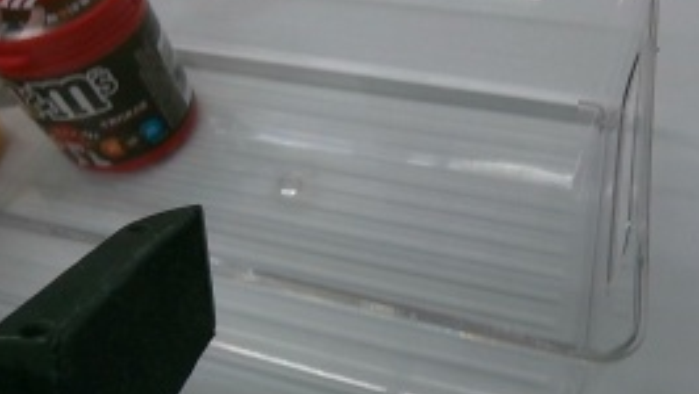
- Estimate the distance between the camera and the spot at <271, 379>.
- About 8.0 inches from the camera.
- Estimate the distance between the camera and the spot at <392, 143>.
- About 10.1 inches from the camera.
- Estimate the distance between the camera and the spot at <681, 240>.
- About 8.1 inches from the camera.
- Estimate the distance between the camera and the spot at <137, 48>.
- About 9.2 inches from the camera.
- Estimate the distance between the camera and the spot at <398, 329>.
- About 8.1 inches from the camera.
